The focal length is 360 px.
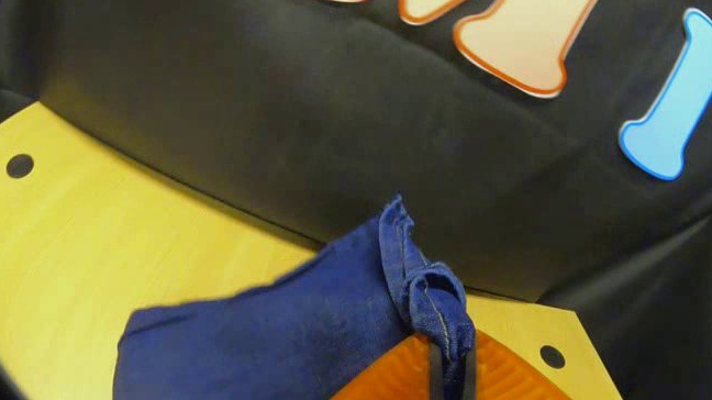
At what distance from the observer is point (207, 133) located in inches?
14.63

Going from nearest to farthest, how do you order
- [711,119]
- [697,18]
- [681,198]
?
[697,18] → [711,119] → [681,198]

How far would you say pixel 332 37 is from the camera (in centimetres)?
29.4

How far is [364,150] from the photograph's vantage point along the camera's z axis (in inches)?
14.32

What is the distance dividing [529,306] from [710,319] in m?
0.384

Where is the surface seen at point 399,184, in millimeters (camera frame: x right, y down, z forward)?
(47, -20, 385)

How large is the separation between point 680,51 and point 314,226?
0.526 m

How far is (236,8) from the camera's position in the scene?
0.282 m

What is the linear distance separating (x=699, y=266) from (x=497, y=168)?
0.526 meters

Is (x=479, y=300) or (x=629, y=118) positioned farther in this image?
(x=479, y=300)

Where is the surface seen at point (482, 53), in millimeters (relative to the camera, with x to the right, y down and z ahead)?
(111, -158, 287)

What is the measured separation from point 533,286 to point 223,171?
1.565 feet

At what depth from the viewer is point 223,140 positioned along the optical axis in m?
0.375

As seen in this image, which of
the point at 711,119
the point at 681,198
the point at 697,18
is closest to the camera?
the point at 697,18

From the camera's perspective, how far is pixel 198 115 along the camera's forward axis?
1.177 ft

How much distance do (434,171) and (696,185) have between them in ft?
1.369

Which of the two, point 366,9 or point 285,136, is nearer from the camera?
point 366,9

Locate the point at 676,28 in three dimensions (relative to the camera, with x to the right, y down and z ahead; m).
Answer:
(0.354, -0.238, 0.233)

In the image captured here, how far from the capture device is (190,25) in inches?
11.59

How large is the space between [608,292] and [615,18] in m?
0.512

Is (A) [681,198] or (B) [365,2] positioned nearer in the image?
(B) [365,2]

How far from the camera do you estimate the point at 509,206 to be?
39.6 cm

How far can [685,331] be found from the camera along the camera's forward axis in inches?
16.13
